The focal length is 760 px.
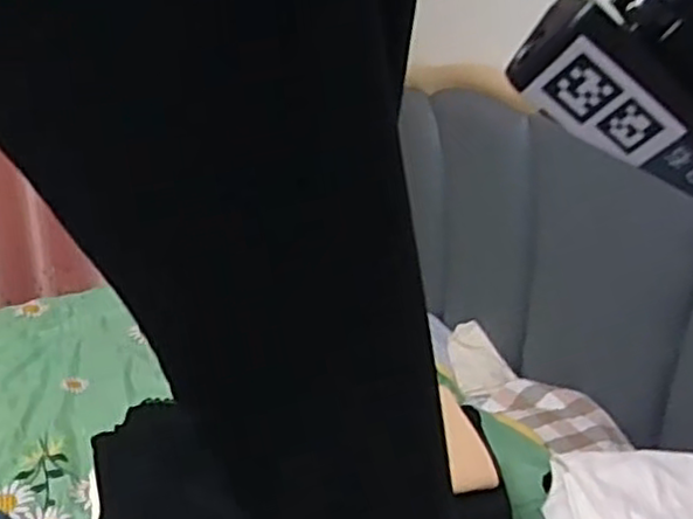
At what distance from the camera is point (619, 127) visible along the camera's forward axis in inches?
7.66

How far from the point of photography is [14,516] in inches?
49.01

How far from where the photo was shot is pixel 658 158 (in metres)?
0.20

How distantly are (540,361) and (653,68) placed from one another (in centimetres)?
157.2

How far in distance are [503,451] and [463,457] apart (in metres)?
0.33

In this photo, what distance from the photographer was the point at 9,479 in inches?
52.20

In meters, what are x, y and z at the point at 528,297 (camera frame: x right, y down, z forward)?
(0.402, 0.083, 1.661)

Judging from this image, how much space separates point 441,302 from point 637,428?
1.972ft

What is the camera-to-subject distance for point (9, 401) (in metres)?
1.51

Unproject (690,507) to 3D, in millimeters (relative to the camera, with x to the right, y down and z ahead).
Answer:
(513, 370, 1120)

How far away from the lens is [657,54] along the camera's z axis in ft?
0.60

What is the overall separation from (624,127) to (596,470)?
105.5 centimetres

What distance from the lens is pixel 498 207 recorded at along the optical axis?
1670mm

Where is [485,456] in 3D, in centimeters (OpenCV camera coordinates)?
(18.7, 26.3, 101.8)

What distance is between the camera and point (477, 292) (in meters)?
1.81

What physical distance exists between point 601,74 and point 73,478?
4.371 ft

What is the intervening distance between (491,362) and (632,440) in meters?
0.36

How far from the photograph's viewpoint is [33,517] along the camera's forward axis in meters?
1.25
